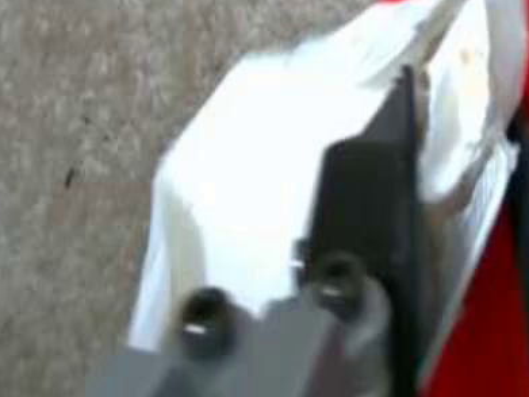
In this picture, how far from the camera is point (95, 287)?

6.5 inches

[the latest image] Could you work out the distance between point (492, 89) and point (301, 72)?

1.5 inches

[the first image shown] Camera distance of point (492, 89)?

4.2 inches

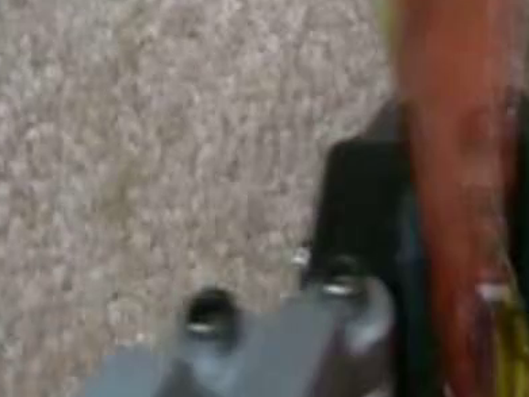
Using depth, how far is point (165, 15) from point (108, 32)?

0.5 inches

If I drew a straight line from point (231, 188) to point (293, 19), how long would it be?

1.3 inches

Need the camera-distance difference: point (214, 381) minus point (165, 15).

-2.9 inches

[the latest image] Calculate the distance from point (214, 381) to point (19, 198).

3.0 inches

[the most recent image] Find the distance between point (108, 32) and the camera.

6.0 inches

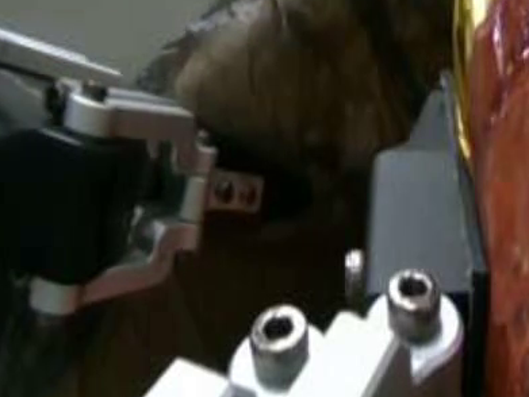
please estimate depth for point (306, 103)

9.3 inches

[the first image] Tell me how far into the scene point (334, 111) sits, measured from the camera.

4.9 inches

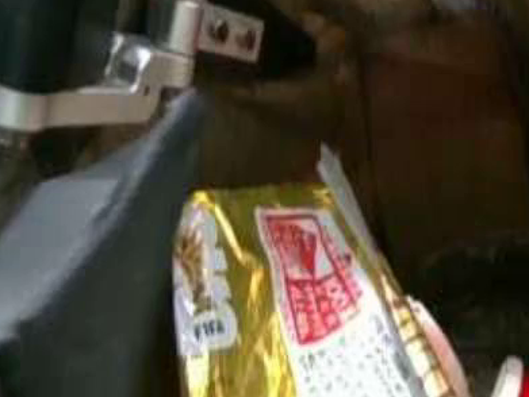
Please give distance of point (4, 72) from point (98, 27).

0.8 inches

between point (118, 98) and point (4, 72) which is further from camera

point (118, 98)

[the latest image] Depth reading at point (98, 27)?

6.2 inches

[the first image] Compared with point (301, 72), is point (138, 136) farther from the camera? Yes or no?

yes

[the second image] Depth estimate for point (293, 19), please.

5.8 inches

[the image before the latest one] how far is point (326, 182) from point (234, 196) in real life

1.6 inches

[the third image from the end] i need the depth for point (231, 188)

5.4 inches

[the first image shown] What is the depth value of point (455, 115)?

4.3 inches

